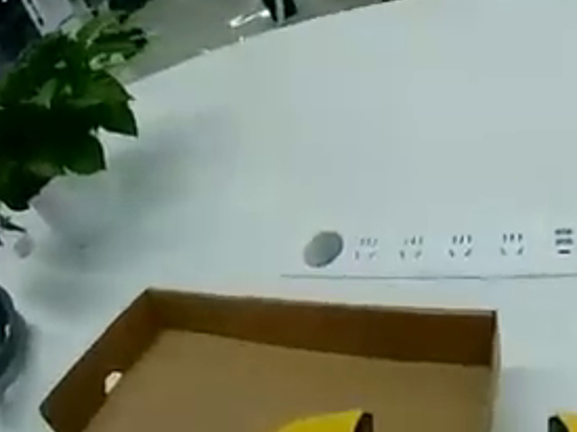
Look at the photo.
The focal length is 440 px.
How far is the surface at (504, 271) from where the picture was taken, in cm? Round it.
30 centimeters.
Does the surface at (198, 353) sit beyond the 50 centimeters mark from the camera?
No.
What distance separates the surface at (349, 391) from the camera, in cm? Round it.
26 centimeters.
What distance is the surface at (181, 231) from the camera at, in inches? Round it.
22 inches.
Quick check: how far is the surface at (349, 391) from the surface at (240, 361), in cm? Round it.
9 centimeters.
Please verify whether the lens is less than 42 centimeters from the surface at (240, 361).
Yes.
